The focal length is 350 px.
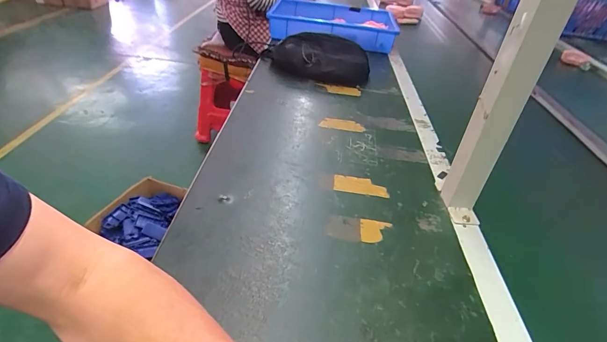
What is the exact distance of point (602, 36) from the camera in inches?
72.65

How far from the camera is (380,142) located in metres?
0.69

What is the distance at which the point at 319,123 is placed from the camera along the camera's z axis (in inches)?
28.44

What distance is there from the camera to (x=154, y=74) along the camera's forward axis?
252.7 centimetres

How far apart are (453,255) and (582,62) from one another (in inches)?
56.70

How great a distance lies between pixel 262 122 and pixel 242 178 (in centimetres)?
18.6

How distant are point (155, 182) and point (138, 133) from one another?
0.97 metres

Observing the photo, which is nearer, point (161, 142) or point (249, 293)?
point (249, 293)

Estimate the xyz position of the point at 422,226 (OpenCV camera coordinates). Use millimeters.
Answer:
(176, 82, 510)

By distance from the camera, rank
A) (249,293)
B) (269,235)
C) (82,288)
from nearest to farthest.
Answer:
(82,288) → (249,293) → (269,235)

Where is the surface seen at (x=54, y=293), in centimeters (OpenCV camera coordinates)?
(-20.2, 10.0, 28.0)

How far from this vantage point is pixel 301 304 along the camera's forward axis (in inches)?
15.12

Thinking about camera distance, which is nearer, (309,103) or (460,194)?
(460,194)

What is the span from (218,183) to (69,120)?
6.441 ft

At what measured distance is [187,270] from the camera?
1.286ft

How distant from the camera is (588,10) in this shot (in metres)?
1.73

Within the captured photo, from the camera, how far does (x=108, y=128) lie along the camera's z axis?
6.655 ft

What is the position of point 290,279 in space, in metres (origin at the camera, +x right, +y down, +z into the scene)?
(-0.016, 0.128, 0.407)

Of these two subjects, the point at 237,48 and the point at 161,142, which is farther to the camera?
the point at 161,142

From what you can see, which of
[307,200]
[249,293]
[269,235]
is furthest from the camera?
[307,200]

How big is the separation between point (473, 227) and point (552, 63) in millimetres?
1317

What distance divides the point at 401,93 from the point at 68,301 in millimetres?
838

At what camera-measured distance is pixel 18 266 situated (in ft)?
0.86
